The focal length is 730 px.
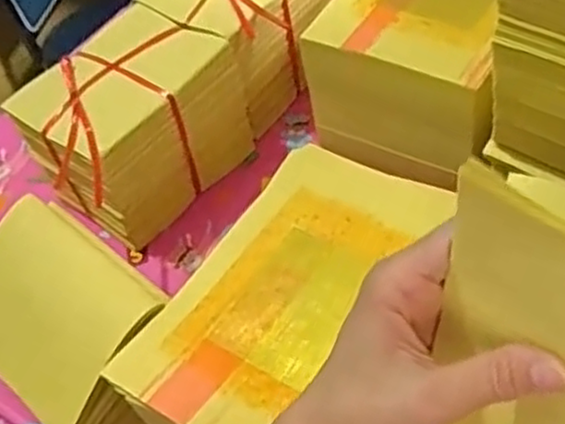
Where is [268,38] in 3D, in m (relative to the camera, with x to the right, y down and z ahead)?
(-0.011, -0.161, 0.689)

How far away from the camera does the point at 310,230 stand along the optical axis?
51.5 centimetres

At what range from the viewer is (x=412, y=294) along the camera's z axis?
0.28 metres

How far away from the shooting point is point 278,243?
511 mm

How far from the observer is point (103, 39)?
2.135 ft

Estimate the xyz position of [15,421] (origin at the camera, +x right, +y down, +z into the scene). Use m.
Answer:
(-0.209, 0.167, 0.592)

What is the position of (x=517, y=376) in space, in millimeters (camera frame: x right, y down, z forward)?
(89, 62, 265)

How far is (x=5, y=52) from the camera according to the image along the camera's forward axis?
1.54 meters

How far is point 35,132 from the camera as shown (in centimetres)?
61.2

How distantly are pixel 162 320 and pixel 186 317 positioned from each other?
0.61 inches

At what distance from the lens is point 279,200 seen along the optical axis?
0.53m

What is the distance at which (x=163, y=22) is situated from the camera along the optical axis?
2.167 ft

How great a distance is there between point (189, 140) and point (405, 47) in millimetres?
203

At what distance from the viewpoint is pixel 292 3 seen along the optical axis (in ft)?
2.27

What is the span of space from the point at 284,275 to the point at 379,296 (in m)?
0.22
